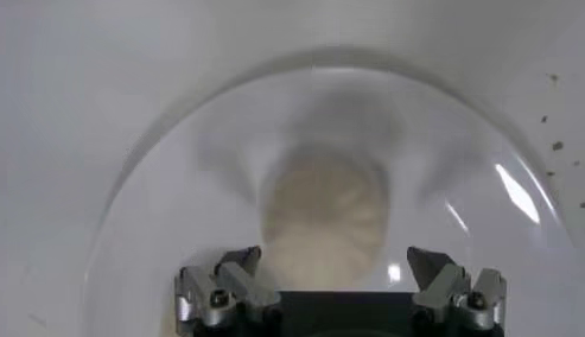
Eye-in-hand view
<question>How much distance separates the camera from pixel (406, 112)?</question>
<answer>25.0 centimetres.</answer>
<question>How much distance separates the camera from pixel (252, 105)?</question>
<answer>25.4 centimetres.</answer>
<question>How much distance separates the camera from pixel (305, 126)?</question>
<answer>26.0 centimetres.</answer>
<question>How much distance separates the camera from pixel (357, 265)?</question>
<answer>26.7 centimetres.</answer>
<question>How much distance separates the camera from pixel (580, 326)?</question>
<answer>24.4 centimetres.</answer>
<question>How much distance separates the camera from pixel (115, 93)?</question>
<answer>28.1 centimetres.</answer>
